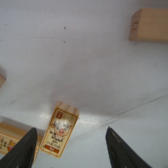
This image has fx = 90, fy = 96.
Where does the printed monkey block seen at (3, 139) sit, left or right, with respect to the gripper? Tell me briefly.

I'm going with left.

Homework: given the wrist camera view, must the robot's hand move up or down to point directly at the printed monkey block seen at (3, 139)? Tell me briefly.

Down, in the image.

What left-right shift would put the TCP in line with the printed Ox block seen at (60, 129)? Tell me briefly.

Just about 1.1 cm left.

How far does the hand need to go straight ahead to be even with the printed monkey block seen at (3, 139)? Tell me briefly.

Looks like 1.2 cm.

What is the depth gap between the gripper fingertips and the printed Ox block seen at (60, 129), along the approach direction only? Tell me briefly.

Around 1.3 cm forward.

